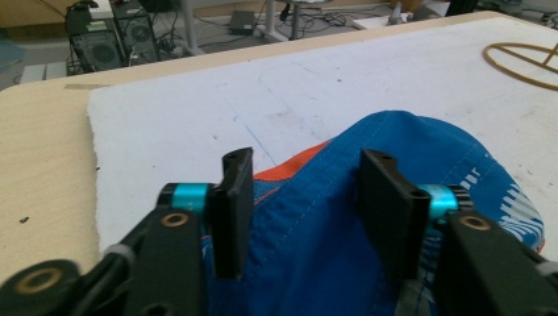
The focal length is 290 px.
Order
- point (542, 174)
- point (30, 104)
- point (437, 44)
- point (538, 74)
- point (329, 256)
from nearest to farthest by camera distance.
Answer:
1. point (329, 256)
2. point (542, 174)
3. point (30, 104)
4. point (538, 74)
5. point (437, 44)

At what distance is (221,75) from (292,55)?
113 mm

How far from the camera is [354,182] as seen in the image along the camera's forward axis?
120 mm

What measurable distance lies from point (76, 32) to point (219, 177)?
4.279 ft

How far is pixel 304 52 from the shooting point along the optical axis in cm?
41.8

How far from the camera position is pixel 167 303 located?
45 mm

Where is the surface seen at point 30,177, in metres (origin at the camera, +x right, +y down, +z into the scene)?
(-0.205, 0.016, 0.233)

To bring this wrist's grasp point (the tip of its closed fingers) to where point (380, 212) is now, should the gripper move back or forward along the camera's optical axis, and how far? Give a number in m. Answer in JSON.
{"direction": "back", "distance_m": 0.026}

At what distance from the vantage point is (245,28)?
6.839 ft

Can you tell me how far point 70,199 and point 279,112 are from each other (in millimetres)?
199

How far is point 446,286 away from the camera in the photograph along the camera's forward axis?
0.062 m

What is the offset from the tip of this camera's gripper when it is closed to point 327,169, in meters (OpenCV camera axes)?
(0.011, -0.002, 0.011)

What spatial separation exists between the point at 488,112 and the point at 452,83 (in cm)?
6.6

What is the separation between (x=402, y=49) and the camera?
44.6cm

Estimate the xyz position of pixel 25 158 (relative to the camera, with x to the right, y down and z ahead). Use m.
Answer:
(-0.223, 0.001, 0.249)

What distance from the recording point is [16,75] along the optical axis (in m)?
1.559

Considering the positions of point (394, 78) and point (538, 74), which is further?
point (538, 74)

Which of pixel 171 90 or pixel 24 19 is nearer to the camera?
pixel 171 90

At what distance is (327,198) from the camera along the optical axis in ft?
0.359

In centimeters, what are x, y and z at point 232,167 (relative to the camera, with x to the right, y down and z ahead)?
(-1.5, 0.3, 9.0)

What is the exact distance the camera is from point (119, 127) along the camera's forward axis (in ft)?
0.888

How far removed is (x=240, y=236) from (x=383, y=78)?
34.9cm

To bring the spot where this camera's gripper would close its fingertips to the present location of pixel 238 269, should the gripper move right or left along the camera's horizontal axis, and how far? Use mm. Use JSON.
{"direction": "left", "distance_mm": 21}

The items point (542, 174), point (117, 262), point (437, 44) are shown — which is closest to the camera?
point (117, 262)

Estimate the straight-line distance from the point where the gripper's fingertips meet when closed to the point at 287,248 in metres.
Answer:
0.030

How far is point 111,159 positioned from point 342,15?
9.096ft

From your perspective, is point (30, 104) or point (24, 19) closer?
point (30, 104)
